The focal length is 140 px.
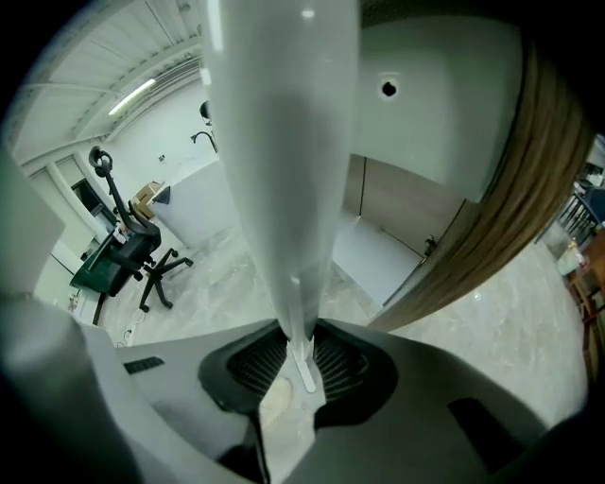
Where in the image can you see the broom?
(285, 142)

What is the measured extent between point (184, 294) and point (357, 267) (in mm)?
1193

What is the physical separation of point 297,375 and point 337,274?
53.3 centimetres

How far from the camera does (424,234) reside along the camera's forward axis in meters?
0.46

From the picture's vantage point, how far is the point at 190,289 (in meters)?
0.90

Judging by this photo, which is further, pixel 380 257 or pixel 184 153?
pixel 184 153

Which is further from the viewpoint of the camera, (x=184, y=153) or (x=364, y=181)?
(x=184, y=153)

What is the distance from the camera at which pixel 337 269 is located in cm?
78.8

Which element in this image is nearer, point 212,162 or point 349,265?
point 349,265

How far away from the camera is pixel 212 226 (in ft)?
3.90

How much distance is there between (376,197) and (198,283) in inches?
49.84

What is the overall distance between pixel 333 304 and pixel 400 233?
0.46 metres

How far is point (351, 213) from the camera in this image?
0.75 m

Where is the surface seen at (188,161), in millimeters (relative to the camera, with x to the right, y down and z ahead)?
(-2936, -2239, 2797)

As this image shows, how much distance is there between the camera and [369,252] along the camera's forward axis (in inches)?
22.81

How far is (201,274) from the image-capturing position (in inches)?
38.20

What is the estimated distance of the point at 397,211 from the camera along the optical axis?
0.52 meters

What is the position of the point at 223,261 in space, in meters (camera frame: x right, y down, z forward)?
(-0.597, 0.105, 1.007)
